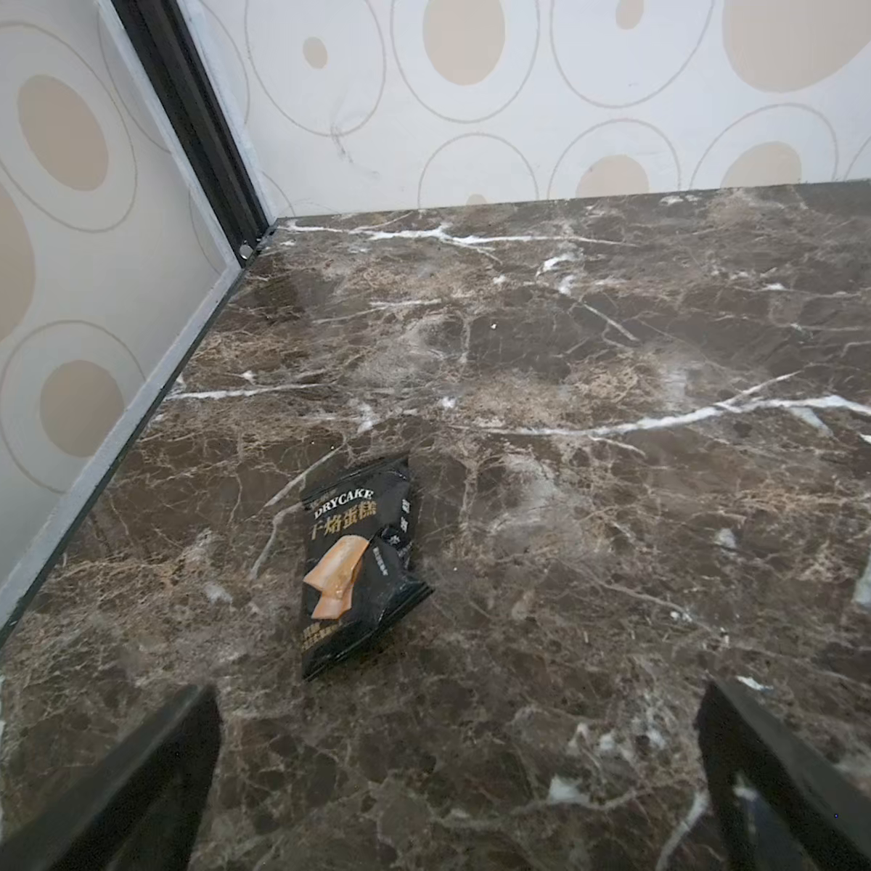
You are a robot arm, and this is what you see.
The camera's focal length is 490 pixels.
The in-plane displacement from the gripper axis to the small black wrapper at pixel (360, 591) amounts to 3 cm left and 4 cm down.
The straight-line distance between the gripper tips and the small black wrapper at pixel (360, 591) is 8 cm.
